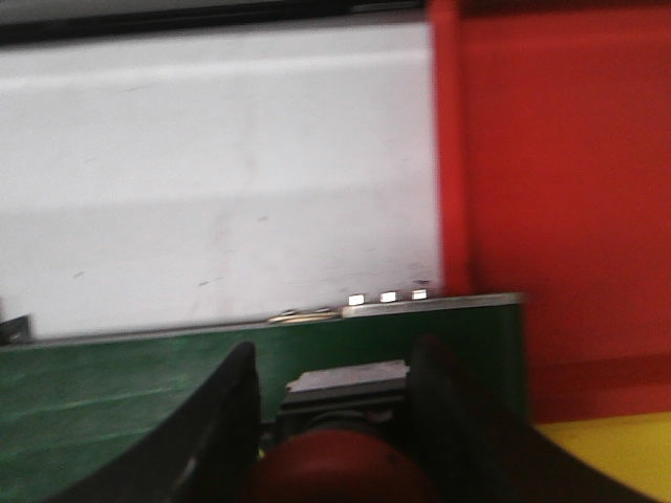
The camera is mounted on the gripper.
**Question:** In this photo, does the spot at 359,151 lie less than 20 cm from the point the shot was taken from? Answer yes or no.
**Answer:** No.

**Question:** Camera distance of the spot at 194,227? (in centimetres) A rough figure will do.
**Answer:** 30 cm.

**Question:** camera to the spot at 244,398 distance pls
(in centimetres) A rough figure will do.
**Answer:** 9 cm.

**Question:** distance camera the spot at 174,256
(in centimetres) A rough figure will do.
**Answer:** 30 cm.

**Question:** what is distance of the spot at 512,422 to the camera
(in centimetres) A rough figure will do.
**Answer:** 8 cm.

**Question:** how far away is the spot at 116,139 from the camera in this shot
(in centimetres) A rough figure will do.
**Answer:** 31 cm.

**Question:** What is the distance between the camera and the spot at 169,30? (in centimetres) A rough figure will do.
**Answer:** 32 cm.

